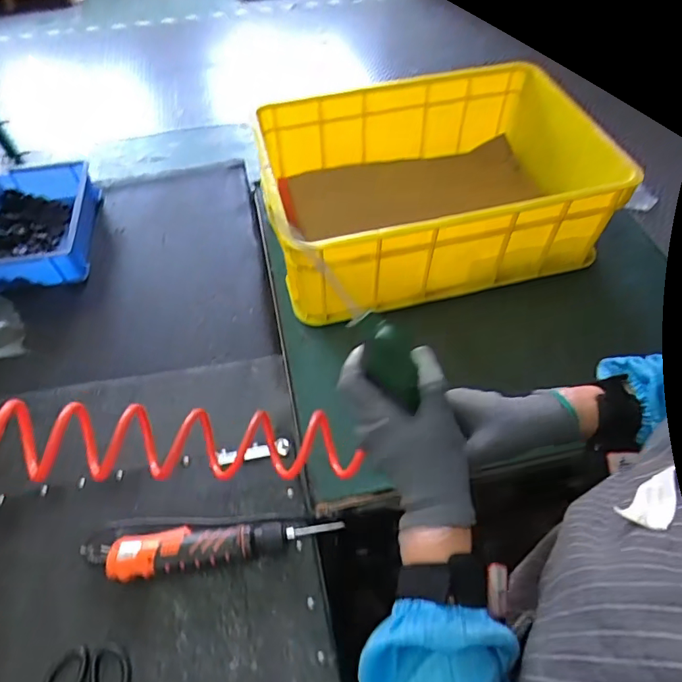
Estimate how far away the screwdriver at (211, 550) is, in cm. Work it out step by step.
Opposite edges: (93, 563), (341, 520)
Actual size across the line of sight ≈ 33.7 cm
Size in pixels = √((341 − 93)² + (563 − 520)²) = 252 px
Focal length ≈ 500 px
Distance from the camera = focal length × actual size / size in pixels = 500 × 33.7 / 252 = 66.9 cm
